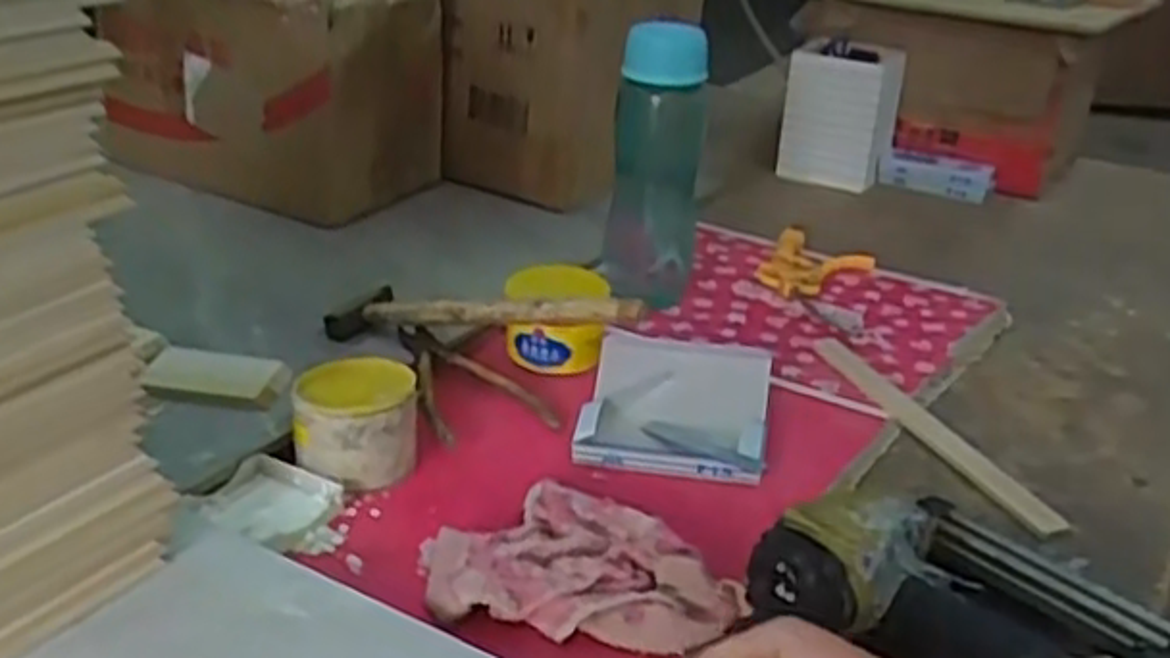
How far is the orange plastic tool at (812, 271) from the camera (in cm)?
109.7
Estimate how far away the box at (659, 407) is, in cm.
81.5
